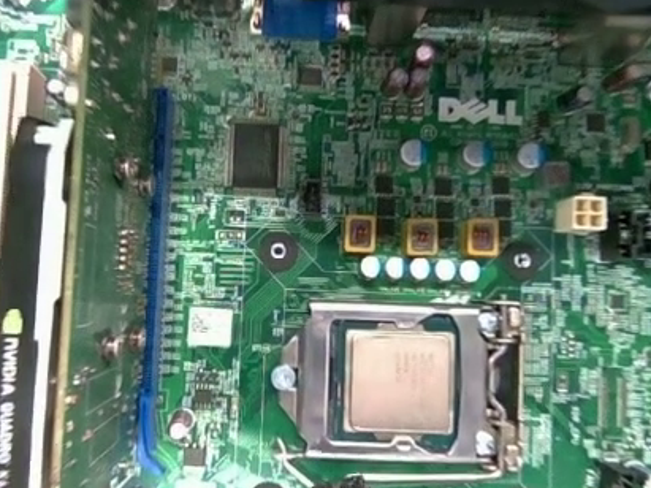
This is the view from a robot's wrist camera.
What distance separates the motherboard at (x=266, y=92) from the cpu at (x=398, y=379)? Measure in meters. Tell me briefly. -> Just about 0.096 m.
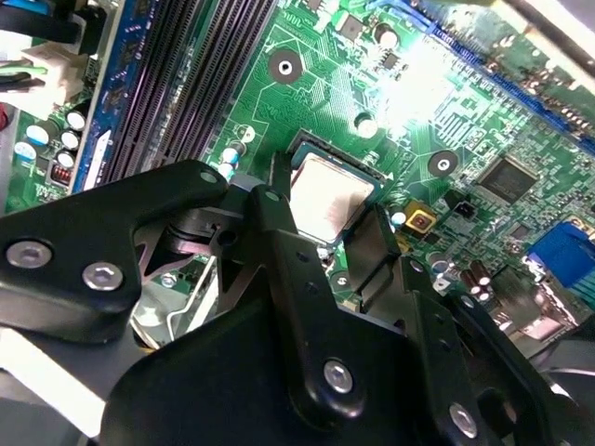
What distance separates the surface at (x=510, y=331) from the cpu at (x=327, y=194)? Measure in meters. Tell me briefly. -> Just about 0.125 m.
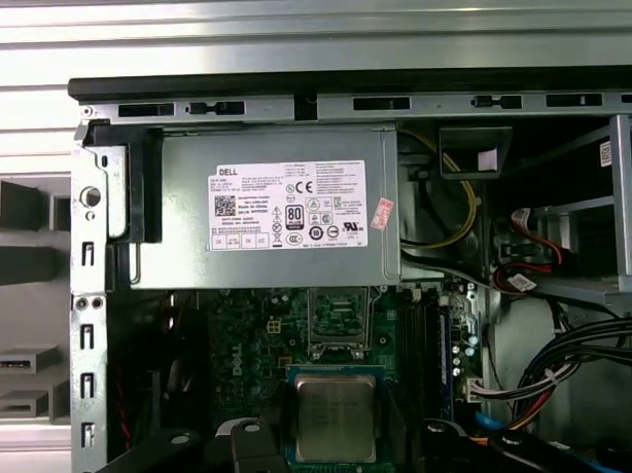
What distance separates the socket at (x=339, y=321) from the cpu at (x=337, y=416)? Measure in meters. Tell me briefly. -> Just about 0.191 m.
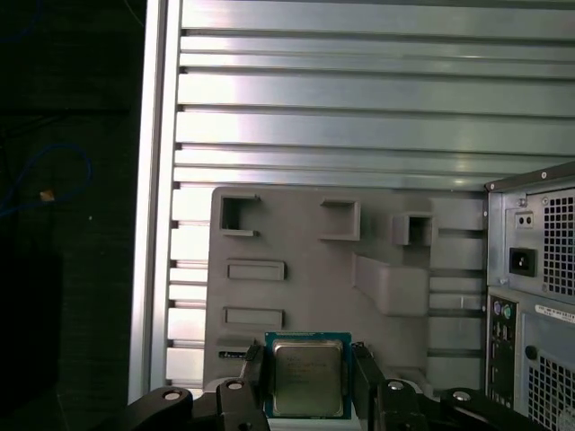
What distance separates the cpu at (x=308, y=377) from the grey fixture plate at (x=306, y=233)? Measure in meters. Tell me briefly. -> Just about 0.214 m.
